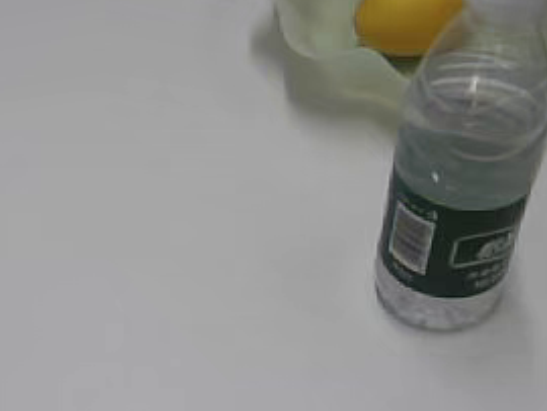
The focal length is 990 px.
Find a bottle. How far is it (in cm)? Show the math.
Location: (481, 98)
Edge pixels: (404, 111), (542, 149)
Apparent span = √((542 − 404)² + (149 − 111)²) = 143 px
Actual span ≈ 5.6 cm
Depth = focal length × actual span / apparent span = 990 × 5.6 / 143 = 38.8 cm
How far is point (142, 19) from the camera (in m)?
0.624
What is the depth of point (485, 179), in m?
0.390
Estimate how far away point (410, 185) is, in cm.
40.5
